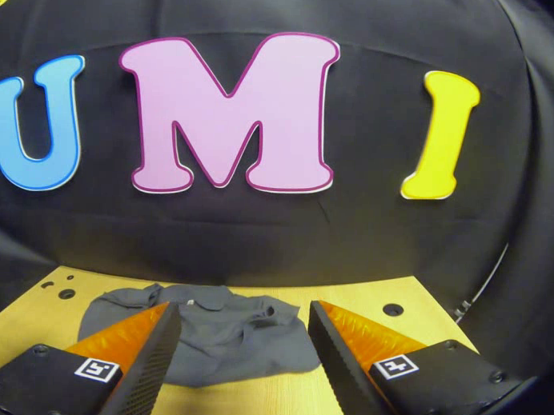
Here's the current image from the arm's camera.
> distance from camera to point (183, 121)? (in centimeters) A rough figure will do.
37 centimeters
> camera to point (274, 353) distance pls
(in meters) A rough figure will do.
0.41 meters
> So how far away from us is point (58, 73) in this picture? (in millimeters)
274 millimeters
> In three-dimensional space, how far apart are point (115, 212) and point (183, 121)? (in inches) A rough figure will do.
10 inches
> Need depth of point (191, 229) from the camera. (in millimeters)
492 millimeters
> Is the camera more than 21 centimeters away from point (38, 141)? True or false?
True
